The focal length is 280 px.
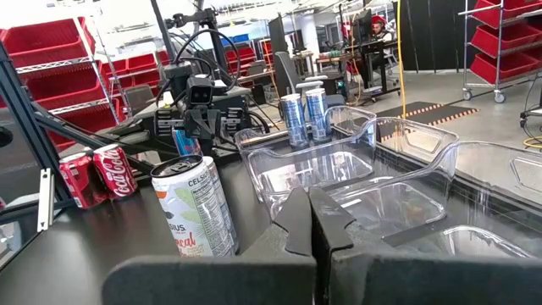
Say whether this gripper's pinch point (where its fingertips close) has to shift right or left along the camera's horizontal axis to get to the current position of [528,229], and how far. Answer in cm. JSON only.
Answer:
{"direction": "right", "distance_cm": 27.0}

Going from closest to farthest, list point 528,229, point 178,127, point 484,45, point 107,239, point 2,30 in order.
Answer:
point 528,229 < point 107,239 < point 178,127 < point 2,30 < point 484,45

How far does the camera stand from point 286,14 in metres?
5.088

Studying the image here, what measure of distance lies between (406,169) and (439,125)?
295.0 cm

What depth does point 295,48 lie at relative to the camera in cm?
517.2

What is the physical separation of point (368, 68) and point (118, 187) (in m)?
4.766

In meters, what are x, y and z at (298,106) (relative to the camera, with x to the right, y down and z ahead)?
(0.063, -0.126, 0.724)

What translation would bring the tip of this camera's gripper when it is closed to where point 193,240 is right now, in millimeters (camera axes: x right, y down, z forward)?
(-95, 70, 175)

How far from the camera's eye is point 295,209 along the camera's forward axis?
0.275 feet

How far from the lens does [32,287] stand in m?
0.399

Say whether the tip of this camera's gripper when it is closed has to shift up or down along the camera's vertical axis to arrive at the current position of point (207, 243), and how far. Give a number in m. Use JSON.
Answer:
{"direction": "down", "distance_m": 0.075}

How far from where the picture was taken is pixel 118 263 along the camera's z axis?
1.358ft

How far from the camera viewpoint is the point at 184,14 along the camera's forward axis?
1270 millimetres

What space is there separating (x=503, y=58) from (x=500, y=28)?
0.396 m

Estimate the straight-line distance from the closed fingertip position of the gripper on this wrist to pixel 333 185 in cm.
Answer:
40.3

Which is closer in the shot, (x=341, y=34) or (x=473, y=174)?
(x=473, y=174)

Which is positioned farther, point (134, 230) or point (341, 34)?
point (341, 34)

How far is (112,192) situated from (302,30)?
5160 mm

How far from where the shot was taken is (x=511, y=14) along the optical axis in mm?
3074

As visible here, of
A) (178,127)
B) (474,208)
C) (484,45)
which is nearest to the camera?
(474,208)

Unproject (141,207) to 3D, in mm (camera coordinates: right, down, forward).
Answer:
(-285, 115, 586)

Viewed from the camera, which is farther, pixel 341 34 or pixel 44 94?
pixel 341 34

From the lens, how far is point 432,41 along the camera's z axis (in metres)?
4.617

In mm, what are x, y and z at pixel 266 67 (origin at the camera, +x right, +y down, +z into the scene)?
(-165, -1722, 5446)

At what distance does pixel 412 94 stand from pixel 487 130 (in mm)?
1975

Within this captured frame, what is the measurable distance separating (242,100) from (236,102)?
0.092 ft

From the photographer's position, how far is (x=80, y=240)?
509mm
